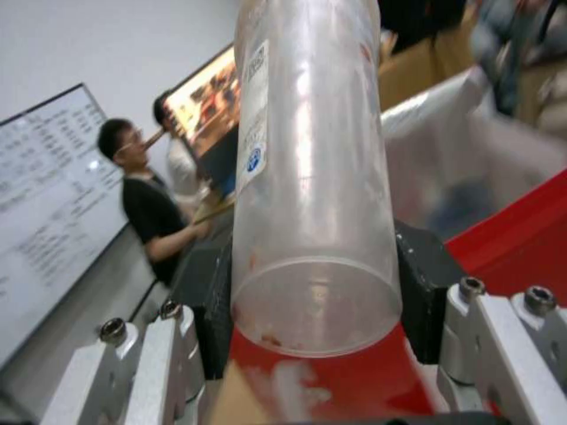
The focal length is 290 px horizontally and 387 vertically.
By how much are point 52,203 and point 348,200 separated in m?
2.492

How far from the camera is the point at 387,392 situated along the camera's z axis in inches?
7.46

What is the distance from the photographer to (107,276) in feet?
7.748

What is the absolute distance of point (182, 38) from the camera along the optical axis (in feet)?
11.126

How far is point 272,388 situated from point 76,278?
7.605 feet

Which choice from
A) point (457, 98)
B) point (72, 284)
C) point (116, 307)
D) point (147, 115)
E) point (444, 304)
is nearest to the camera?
point (444, 304)

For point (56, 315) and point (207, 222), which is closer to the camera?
point (207, 222)

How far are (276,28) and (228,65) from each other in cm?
131.4

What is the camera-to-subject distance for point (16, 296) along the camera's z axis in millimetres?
1727

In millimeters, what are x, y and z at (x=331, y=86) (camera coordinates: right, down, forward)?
(17, -33, 100)

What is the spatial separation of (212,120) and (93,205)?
1476mm

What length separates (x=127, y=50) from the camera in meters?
2.764

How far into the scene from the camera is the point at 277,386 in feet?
0.730

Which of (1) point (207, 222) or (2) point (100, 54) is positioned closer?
(1) point (207, 222)

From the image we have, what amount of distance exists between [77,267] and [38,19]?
1455 millimetres

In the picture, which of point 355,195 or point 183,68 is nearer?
point 355,195

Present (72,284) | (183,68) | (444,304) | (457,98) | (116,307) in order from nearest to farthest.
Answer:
(444,304) → (457,98) → (72,284) → (116,307) → (183,68)

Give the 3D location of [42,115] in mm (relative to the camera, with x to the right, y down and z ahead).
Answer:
(-1724, -538, 2045)

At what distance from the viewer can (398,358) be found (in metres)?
0.175

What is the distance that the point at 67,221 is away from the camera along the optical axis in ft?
6.689

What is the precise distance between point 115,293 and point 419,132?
265.3 cm

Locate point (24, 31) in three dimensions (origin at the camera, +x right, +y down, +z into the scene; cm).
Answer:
(-187.5, -100.3, 207.6)

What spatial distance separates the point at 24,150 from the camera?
1.914m
